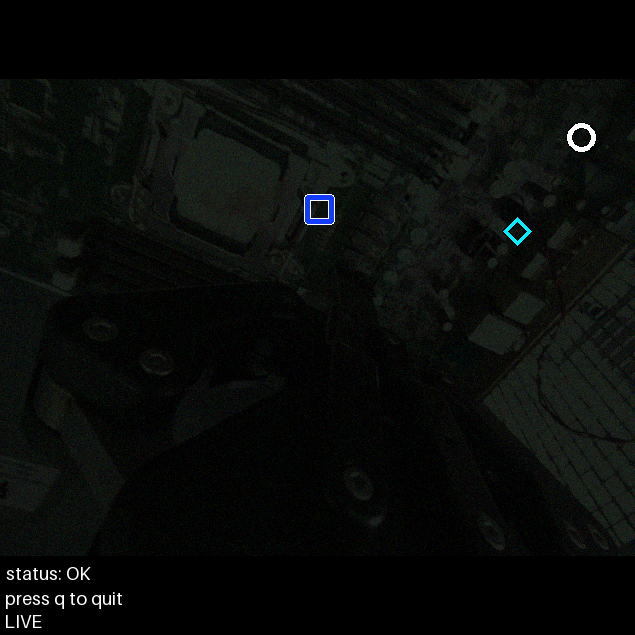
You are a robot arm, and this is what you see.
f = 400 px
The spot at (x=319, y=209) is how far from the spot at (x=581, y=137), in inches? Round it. ~5 inches
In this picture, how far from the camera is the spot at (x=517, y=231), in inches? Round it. ~8 inches
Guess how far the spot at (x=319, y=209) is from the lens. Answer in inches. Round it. ~8 inches
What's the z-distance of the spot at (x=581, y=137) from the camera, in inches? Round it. ~7 inches
